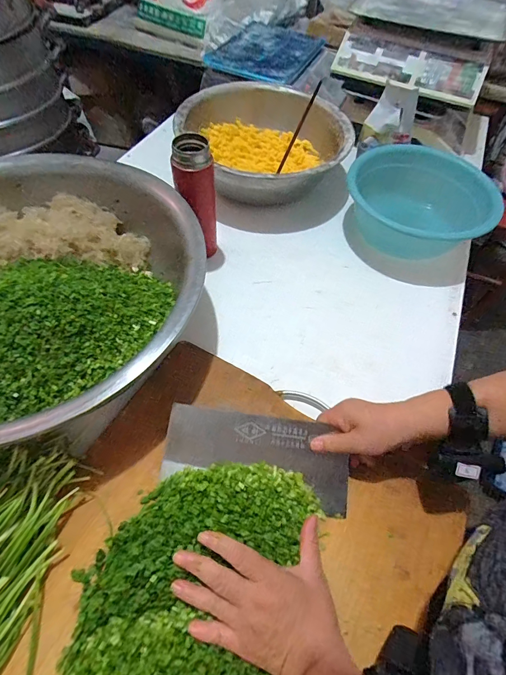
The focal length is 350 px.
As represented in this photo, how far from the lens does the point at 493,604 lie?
0.733 ft

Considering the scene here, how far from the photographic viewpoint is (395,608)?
36.6cm

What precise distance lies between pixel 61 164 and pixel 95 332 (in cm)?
33.9

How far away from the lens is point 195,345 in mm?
533

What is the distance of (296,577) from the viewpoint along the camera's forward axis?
33.5cm

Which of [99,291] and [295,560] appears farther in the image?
[99,291]

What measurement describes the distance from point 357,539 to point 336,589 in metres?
0.056

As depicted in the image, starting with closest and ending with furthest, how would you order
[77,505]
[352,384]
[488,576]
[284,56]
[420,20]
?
[488,576] < [77,505] < [352,384] < [420,20] < [284,56]

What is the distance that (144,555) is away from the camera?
35.2cm

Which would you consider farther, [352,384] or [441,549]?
[352,384]

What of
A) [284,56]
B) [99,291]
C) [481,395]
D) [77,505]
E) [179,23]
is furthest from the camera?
[179,23]

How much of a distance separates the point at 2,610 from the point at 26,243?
0.471 meters

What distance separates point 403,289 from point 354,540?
0.439m

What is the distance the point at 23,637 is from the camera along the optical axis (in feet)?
1.093

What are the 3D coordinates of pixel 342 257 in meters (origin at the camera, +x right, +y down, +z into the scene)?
(0.173, -0.155, 0.671)

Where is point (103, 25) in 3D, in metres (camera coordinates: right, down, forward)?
(-0.713, -1.492, 1.652)

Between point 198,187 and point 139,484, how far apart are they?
45.4 centimetres

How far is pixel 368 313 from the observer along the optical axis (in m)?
0.619

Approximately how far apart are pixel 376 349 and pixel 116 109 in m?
2.119

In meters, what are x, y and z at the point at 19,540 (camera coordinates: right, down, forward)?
(-0.248, 0.215, 0.367)

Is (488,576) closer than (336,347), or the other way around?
(488,576)

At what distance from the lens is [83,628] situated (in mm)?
341

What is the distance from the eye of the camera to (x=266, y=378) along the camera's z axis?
526 mm
